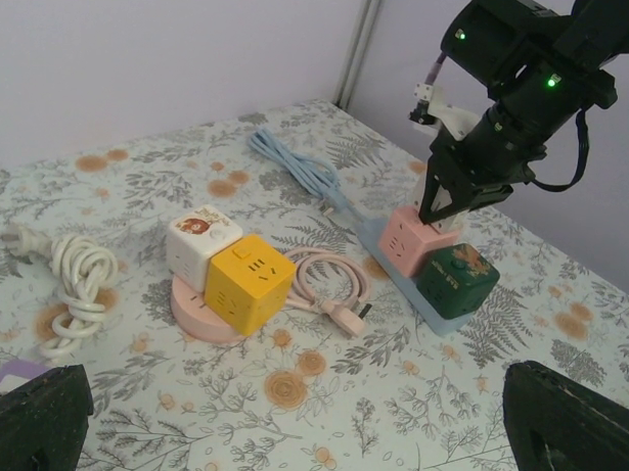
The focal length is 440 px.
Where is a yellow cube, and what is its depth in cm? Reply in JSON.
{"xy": [252, 273], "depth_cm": 39.2}
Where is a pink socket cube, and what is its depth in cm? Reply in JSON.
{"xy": [411, 237], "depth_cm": 49.3}
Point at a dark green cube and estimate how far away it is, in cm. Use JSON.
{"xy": [459, 276], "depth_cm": 45.0}
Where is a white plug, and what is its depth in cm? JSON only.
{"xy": [203, 232], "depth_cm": 41.8}
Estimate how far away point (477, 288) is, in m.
0.449
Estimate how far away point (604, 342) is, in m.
0.542
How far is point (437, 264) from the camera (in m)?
0.468
